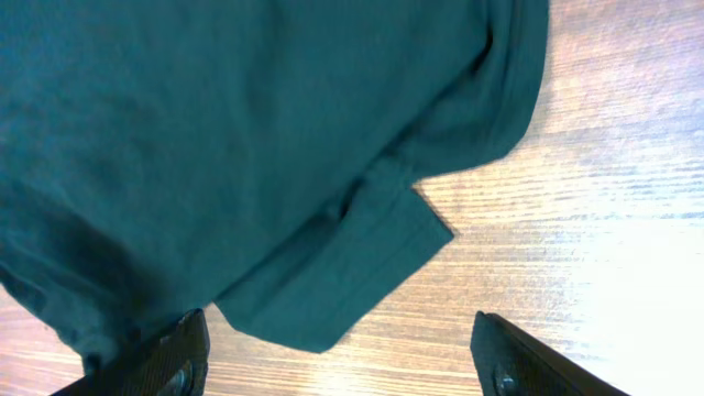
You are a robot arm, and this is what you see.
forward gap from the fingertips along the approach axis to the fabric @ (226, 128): 186 mm
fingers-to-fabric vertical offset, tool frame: up by 9 mm
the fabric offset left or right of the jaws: left by 91 mm
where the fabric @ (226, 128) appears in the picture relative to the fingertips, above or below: above
